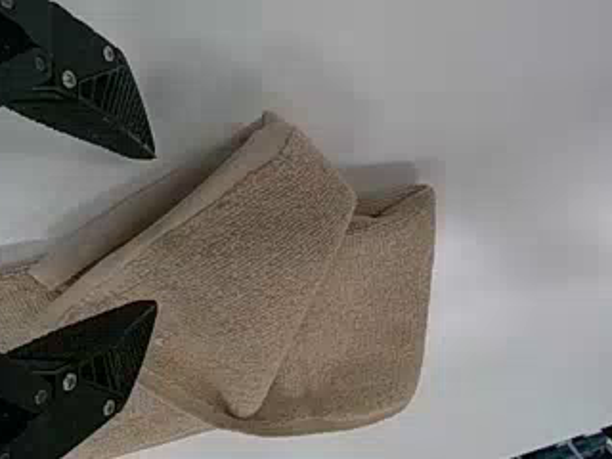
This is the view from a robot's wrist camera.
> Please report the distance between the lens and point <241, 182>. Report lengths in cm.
20.3
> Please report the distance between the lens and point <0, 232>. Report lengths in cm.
20.6
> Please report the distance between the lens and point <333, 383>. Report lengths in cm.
29.2
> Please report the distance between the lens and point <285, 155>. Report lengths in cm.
20.2
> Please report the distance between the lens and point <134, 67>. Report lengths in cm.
18.7
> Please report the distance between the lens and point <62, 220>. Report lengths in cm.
21.2
